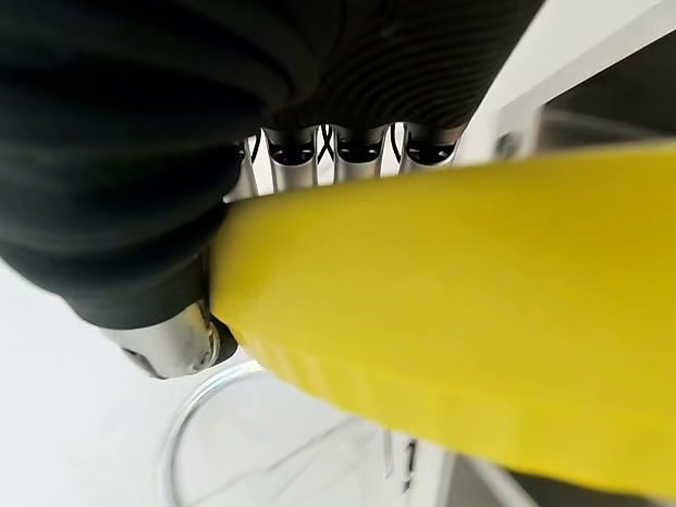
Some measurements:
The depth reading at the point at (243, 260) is 78 mm.
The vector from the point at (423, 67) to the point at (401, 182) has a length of 27 mm.
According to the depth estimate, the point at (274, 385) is 478 mm from the camera.
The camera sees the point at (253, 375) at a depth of 473 mm.
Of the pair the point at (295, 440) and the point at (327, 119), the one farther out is the point at (295, 440).
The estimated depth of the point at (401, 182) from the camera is 62 mm.
